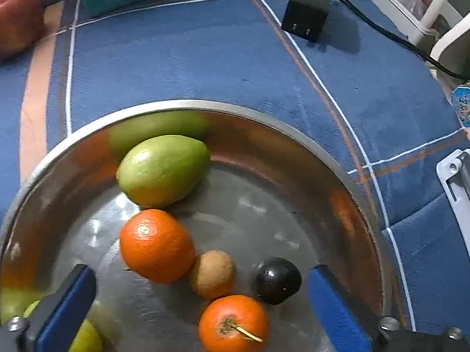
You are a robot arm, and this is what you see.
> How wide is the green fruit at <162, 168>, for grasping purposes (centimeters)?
3.7 cm
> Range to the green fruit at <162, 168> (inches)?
5.6 in
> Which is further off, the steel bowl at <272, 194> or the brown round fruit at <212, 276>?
the steel bowl
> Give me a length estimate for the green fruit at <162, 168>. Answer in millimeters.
53 mm
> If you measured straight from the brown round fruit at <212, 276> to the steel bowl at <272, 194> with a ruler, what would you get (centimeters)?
6.6 cm
